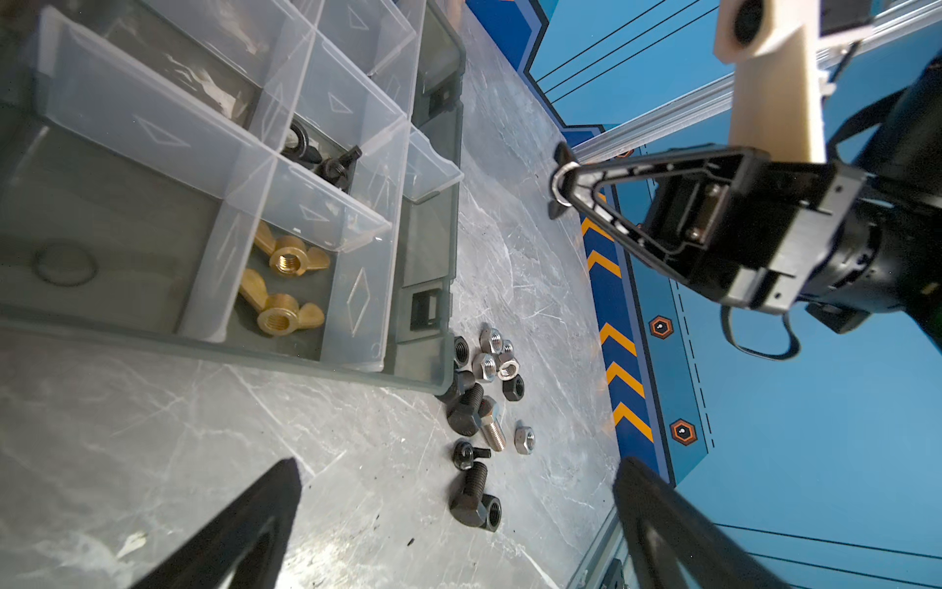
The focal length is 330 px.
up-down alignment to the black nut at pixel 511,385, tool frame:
15 centimeters down
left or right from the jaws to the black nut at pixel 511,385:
Right
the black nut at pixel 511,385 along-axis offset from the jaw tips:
20 centimeters
